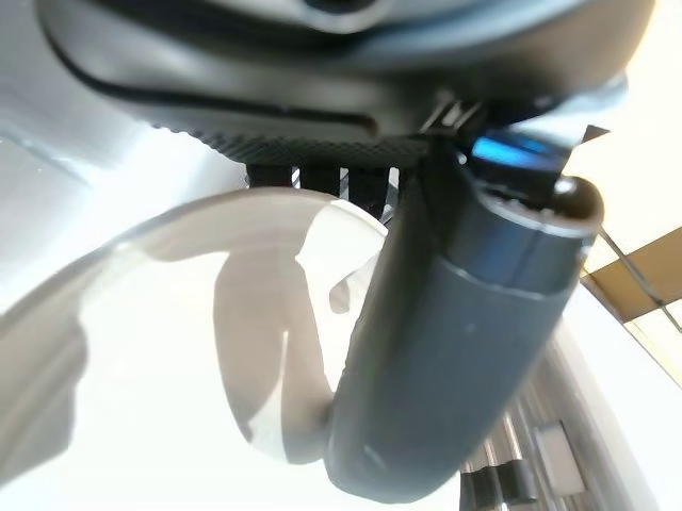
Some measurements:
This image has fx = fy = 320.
Input: what depth is the spot at (64,441) at
I need it in mm.
Output: 97 millimetres
Input: Please report the distance between the lens and the spot at (108,280). I need it in mm.
Output: 98 millimetres
Input: Find the distance between the spot at (120,243) and the camera. I need it in mm.
Output: 95 millimetres
